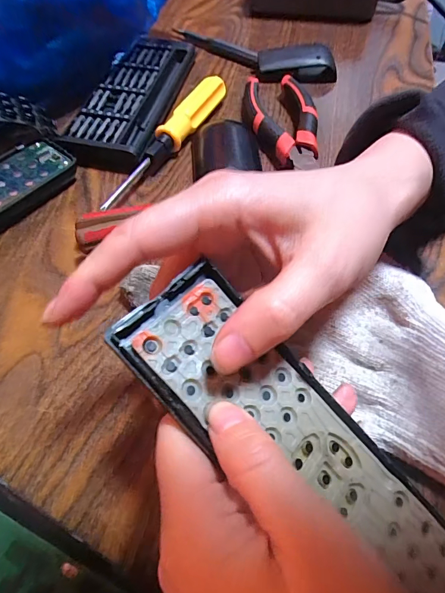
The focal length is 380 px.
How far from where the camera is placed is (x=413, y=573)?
13.3 centimetres

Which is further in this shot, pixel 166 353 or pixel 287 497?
pixel 166 353

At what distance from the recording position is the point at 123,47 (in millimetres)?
314

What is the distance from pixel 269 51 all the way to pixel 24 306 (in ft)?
0.96

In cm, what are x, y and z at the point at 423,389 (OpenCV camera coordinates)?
(9.6, 4.5, 18.2)

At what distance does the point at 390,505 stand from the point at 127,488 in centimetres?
10.9

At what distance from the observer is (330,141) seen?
296 mm

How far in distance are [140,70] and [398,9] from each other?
0.28m

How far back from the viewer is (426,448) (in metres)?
0.17

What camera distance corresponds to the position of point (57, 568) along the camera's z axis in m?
0.14

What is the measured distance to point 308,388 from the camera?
5.76 inches

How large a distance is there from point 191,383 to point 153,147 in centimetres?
19.9

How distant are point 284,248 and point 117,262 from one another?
2.33 inches

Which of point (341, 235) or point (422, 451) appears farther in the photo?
point (422, 451)

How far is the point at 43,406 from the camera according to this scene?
188mm

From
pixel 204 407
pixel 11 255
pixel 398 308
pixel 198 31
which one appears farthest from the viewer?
pixel 198 31

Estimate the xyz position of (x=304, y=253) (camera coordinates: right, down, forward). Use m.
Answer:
(0.029, -0.015, 0.133)

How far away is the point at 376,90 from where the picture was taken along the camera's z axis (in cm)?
33.0

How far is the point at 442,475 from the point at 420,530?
3.5 centimetres

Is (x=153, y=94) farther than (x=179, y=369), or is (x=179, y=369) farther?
(x=153, y=94)

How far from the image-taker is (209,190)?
0.445 feet

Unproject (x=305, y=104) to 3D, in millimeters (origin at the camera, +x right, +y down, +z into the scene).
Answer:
(64, -148, 293)

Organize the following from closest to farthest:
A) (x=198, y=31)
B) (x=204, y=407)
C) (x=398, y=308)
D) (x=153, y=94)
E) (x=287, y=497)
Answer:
(x=287, y=497)
(x=204, y=407)
(x=398, y=308)
(x=153, y=94)
(x=198, y=31)
